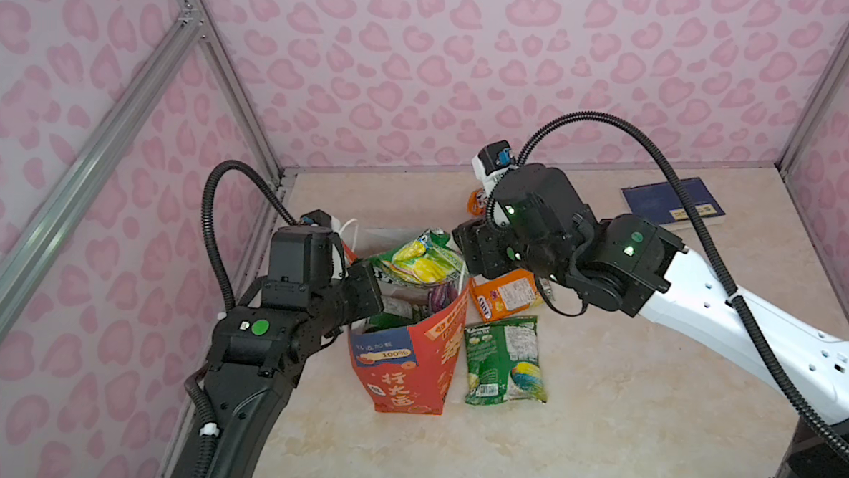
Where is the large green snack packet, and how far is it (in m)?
(502, 356), 0.900 m
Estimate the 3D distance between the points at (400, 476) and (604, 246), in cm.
55.8
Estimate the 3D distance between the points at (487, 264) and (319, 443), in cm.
47.6
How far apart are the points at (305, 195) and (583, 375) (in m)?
0.717
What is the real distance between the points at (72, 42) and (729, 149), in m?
1.216
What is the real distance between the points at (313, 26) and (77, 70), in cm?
38.5
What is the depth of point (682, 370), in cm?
93.5
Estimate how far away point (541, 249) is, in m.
0.536
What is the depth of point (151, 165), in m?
0.858
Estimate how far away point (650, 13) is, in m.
0.992
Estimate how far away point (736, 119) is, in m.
1.176
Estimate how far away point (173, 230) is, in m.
0.920
